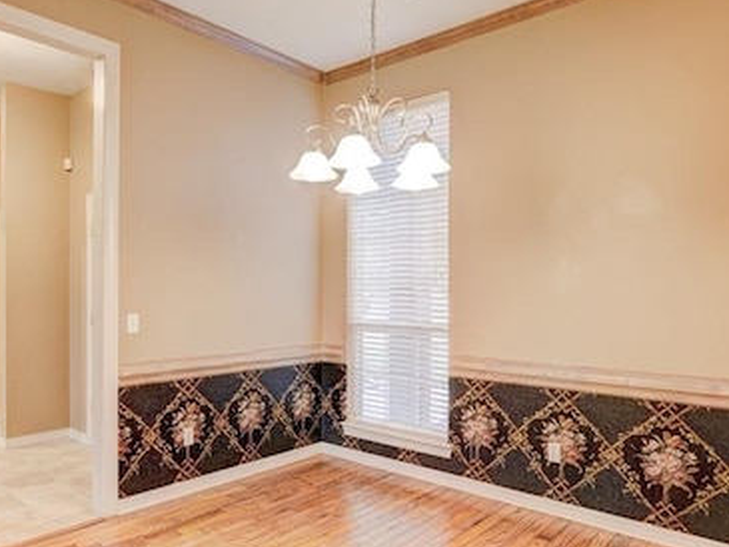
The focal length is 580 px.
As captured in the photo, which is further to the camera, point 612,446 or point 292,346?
point 292,346

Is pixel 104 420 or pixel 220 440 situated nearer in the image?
pixel 104 420

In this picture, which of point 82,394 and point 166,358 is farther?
point 82,394

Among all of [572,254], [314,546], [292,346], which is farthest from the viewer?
[292,346]

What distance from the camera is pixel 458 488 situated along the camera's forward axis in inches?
157

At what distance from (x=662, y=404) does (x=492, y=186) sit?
65.8 inches

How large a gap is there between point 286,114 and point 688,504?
12.2 feet

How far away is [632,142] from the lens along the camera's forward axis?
3433 mm

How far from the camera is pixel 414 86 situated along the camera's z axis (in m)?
4.37

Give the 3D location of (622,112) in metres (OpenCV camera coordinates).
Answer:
(1.46, -0.91, 3.47)

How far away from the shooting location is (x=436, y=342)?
424cm

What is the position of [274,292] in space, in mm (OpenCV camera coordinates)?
(-718, 157, 4482)

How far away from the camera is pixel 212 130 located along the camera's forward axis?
4.07 metres

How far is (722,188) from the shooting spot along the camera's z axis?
3143 mm

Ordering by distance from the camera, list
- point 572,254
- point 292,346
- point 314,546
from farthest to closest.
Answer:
1. point 292,346
2. point 572,254
3. point 314,546

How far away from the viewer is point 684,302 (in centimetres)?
323

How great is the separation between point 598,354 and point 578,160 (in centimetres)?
117

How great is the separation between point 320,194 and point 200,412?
205cm

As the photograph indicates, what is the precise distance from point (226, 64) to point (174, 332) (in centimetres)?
196

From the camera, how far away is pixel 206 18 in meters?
3.95

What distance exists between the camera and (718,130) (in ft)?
10.4

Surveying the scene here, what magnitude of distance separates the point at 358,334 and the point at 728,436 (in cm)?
251

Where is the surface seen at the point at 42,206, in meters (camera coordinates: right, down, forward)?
(-3.03, -0.62, 5.25)
